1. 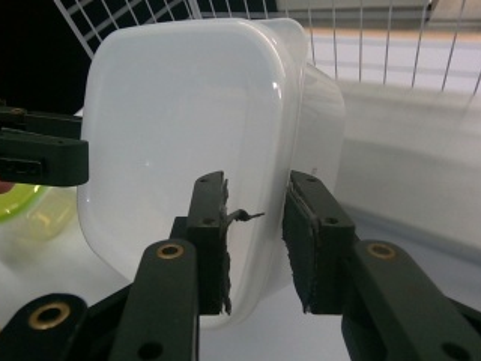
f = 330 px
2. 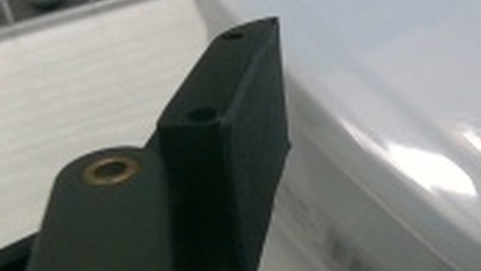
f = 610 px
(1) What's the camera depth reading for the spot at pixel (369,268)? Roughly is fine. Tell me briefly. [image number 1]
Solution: Estimated at 7 centimetres.
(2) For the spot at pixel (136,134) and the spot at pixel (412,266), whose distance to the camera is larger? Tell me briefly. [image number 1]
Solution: The spot at pixel (136,134).
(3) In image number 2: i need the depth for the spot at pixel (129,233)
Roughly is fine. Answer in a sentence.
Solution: The camera is 7 centimetres from the spot at pixel (129,233).
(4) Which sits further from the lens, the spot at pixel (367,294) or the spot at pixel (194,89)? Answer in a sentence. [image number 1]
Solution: The spot at pixel (194,89) is further away.
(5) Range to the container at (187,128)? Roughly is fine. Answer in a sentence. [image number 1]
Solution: It's about 14 centimetres away.
